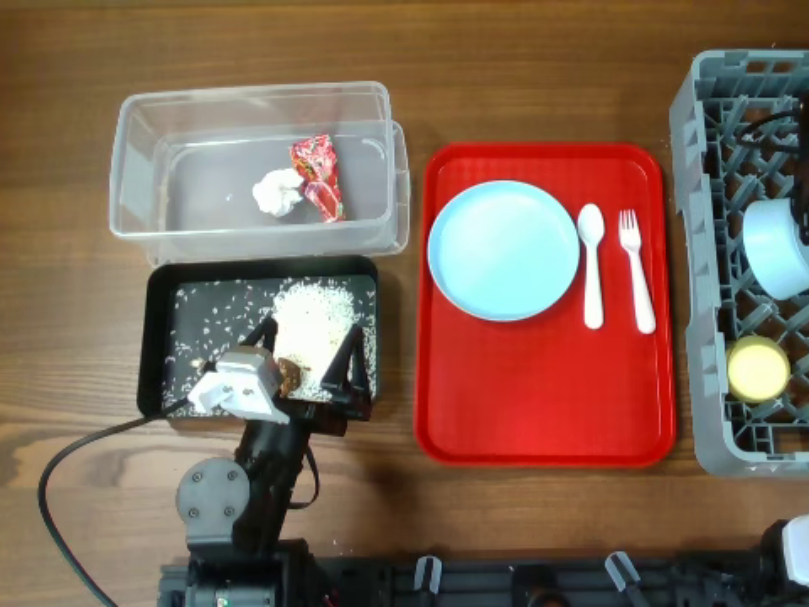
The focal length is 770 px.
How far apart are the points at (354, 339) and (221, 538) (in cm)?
21.3
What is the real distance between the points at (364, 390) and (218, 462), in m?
0.161
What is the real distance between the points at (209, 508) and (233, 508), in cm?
1.8
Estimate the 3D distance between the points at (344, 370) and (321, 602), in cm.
23.3
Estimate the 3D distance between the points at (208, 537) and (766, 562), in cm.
48.4
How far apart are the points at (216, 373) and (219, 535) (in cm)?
18.0
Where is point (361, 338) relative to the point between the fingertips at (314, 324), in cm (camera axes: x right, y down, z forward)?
4.8, 1.2, -1.5
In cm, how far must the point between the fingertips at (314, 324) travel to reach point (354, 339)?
5.6
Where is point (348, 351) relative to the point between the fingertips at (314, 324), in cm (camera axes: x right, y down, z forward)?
4.2, 2.3, -4.5
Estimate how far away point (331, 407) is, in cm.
71.8
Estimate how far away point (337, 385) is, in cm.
67.1
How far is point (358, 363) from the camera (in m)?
0.725
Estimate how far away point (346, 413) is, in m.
0.718
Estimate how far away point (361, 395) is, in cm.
71.7
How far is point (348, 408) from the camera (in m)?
0.697
